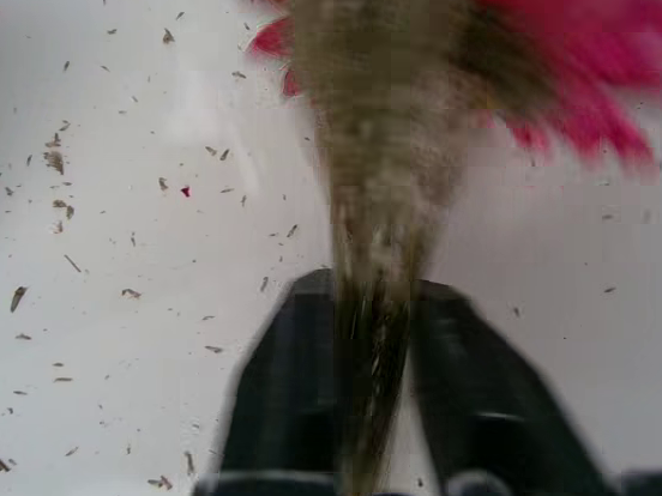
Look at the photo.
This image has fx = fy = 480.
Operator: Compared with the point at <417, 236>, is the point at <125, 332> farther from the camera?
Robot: Yes.
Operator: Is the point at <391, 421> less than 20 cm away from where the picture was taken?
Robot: Yes.
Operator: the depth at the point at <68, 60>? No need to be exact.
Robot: Around 13 cm.
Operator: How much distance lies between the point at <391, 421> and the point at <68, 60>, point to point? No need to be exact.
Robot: Around 12 cm.
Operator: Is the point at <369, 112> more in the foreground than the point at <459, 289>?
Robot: Yes.
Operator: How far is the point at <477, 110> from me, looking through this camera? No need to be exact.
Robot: Around 9 cm.
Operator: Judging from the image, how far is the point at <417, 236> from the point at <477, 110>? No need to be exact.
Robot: Around 3 cm.
